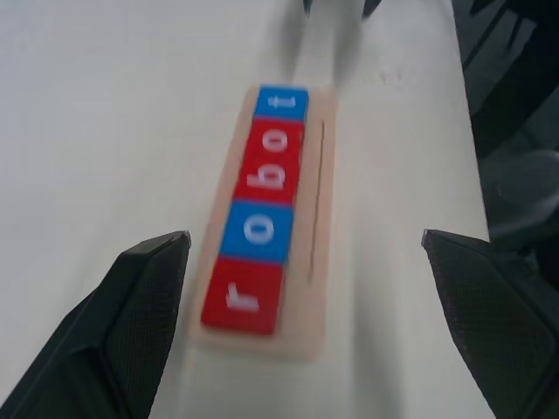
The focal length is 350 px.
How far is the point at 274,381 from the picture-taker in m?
0.140

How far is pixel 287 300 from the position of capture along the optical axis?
0.153 m

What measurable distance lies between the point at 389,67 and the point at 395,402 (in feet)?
0.747

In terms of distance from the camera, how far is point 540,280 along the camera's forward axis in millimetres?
67

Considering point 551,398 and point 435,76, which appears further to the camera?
point 435,76

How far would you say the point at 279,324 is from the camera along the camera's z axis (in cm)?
14.8

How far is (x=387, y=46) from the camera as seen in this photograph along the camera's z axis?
27.5 cm

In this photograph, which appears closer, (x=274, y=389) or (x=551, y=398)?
(x=551, y=398)

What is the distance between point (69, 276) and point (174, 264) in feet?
0.375

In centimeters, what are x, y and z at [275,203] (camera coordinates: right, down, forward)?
(-0.2, -0.3, 14.4)

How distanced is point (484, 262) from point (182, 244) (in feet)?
0.253

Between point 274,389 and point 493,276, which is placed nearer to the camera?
point 493,276

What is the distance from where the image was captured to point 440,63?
10.36 inches

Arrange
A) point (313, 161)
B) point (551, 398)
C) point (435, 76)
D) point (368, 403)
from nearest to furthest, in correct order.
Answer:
point (551, 398)
point (368, 403)
point (313, 161)
point (435, 76)

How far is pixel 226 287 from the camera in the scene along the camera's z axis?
0.124 meters

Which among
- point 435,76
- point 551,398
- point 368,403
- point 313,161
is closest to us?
point 551,398

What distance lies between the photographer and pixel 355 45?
0.900 ft

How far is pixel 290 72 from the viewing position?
0.840 feet

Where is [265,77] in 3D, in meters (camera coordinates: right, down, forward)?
(-0.010, -0.100, 0.253)

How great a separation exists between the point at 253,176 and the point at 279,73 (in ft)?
0.448

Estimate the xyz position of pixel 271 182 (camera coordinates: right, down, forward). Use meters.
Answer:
(-0.004, -0.013, 0.150)

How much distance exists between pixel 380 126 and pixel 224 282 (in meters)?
0.155
